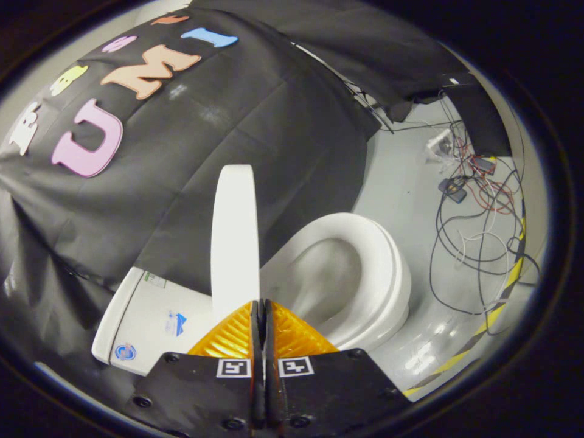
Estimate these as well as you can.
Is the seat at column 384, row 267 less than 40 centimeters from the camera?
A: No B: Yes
B
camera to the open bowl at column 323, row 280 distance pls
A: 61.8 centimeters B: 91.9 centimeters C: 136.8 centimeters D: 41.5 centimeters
D
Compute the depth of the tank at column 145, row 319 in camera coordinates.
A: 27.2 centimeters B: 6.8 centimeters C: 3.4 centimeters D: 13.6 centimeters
A
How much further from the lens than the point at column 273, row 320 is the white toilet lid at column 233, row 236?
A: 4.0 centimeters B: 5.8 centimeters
A
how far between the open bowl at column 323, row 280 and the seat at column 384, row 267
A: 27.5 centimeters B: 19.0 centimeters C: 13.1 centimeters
B
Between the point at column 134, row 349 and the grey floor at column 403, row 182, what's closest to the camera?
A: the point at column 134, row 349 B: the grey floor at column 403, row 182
A
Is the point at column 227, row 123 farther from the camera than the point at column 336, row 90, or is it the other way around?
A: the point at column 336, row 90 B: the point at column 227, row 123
A
